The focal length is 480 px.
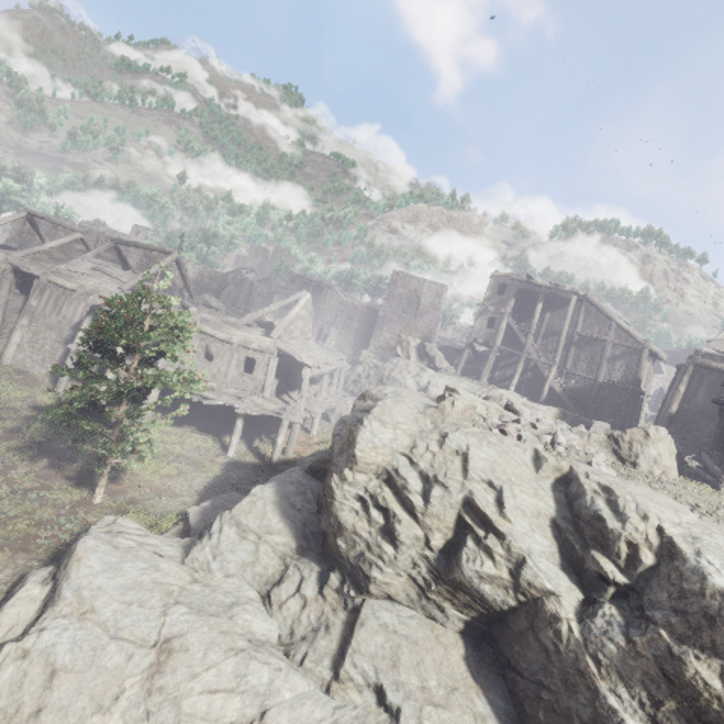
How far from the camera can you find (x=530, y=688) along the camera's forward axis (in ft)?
30.5

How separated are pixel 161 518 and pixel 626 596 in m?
14.2

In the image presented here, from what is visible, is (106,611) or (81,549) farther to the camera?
(81,549)

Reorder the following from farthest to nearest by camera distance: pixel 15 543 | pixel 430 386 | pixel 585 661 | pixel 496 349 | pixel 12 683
pixel 496 349
pixel 430 386
pixel 15 543
pixel 12 683
pixel 585 661

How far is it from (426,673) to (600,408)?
2875 cm

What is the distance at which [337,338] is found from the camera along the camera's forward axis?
177 feet

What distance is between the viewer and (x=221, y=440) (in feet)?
83.8

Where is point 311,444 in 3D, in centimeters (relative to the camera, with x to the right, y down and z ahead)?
(-289, 470, 2902)

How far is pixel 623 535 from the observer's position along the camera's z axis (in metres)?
9.11

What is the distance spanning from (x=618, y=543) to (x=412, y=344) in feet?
91.3

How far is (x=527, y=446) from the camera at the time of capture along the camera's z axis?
12.0m

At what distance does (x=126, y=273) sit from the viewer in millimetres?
29584

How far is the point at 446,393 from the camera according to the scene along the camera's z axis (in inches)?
593

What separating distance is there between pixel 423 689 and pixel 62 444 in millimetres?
17494

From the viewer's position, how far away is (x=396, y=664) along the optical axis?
988 centimetres

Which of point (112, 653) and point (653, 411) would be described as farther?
point (653, 411)

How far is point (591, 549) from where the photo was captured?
947cm

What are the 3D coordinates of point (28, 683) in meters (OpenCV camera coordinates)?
(-5.91, 5.66, 9.44)

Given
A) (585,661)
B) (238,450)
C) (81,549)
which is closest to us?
(585,661)

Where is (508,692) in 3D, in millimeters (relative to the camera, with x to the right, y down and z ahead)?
(2809, 6242, 9713)

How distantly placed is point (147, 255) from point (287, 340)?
75.2 feet

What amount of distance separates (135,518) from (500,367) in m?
29.4

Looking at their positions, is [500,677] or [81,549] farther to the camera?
[81,549]
